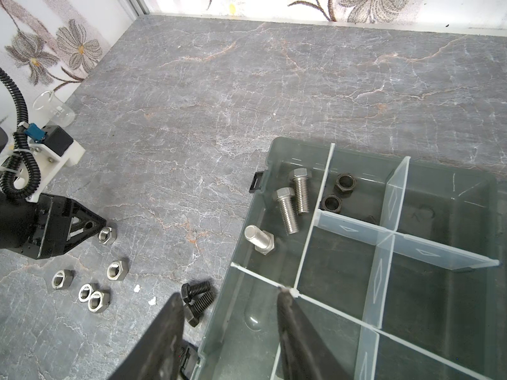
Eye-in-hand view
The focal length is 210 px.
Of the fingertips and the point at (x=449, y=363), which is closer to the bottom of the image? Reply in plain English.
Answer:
The point at (x=449, y=363) is nearer the bottom of the image than the fingertips.
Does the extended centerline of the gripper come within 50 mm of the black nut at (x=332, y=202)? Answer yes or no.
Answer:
no
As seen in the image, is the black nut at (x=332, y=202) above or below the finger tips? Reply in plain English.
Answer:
In the image, the black nut at (x=332, y=202) is above the finger tips.
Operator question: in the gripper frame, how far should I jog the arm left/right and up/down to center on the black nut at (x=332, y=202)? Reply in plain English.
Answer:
It's 123 mm to the right and 41 mm down.
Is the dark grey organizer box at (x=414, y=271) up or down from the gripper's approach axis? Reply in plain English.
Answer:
Move down.
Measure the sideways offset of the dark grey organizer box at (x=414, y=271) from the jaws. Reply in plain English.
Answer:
Estimate: 182 mm to the right.
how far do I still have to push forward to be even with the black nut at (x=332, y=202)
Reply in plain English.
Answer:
154 mm from the fingertips.
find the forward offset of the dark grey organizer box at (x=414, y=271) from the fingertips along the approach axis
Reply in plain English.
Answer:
90 mm more.
